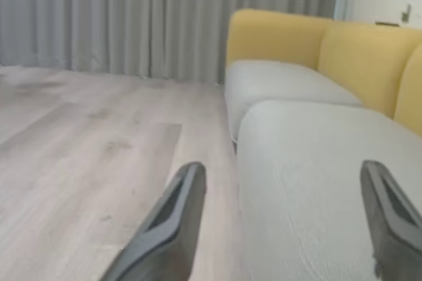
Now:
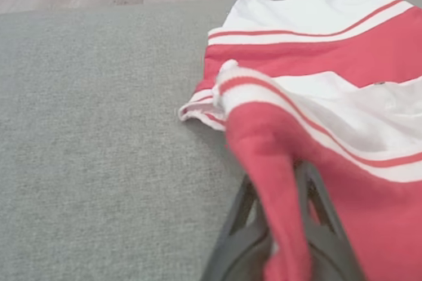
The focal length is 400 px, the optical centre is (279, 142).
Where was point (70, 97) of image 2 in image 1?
out of view
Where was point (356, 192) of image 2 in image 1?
out of view
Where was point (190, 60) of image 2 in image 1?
out of view
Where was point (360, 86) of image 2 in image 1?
out of view
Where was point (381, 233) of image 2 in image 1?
out of view
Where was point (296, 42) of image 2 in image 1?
out of view
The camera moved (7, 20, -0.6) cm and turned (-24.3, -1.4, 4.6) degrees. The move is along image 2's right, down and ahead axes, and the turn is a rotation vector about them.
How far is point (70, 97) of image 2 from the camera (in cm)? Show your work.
In image 1: out of view, so can't triangulate
Estimated depth ≈ 23.6 cm
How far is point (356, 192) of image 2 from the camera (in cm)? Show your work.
In image 1: out of view, so can't triangulate
Estimated depth ≈ 15.0 cm
